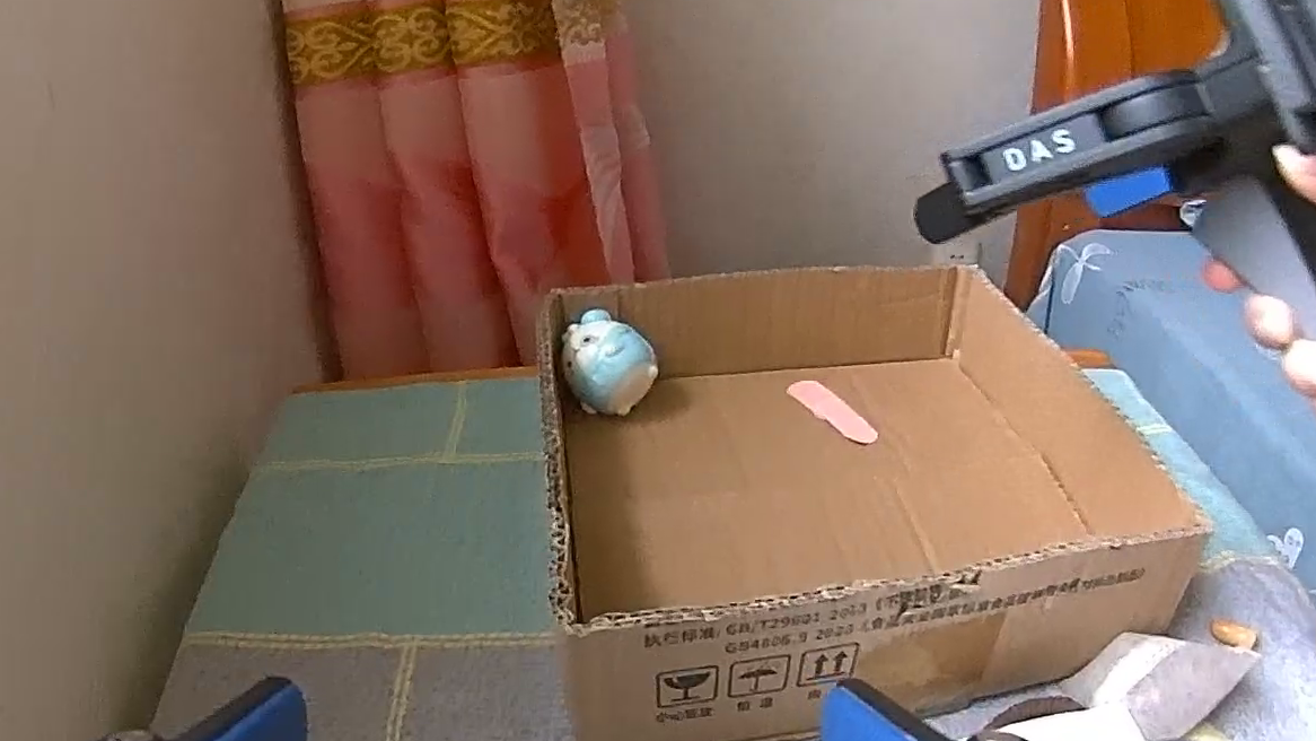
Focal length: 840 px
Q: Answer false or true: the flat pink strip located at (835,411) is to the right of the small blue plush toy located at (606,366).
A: True
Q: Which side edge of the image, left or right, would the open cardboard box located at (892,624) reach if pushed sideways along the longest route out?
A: Left
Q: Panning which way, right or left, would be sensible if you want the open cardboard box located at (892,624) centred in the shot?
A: Right
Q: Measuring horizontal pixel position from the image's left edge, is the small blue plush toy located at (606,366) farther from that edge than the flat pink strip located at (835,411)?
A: No
